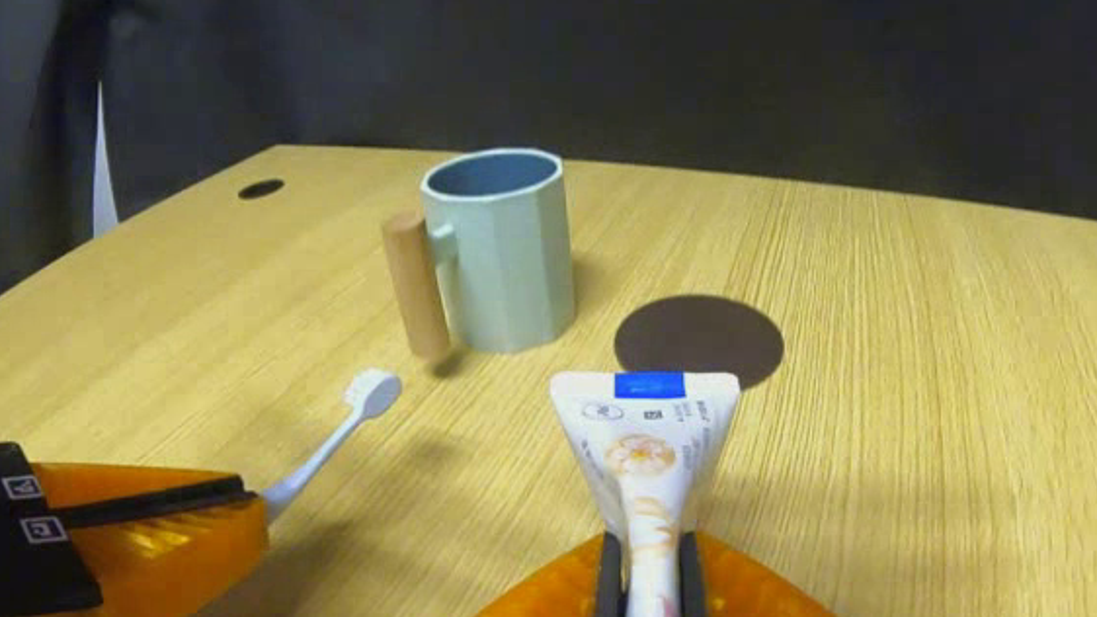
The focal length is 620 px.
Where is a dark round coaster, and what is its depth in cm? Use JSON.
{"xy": [682, 334], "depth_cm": 33.5}
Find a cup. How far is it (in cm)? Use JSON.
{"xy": [473, 250], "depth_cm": 29.2}
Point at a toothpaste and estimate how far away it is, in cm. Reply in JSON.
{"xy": [647, 416], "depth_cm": 15.8}
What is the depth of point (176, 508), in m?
0.136
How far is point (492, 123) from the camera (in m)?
0.598
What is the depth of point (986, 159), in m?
0.444
